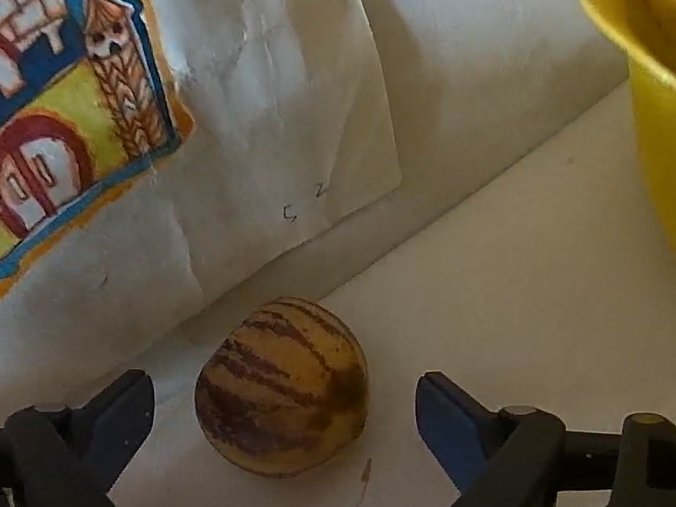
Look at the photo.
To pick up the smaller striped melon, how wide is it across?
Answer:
The smaller striped melon: about 49 millimetres.
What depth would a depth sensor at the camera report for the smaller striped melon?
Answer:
Close to 144 millimetres.
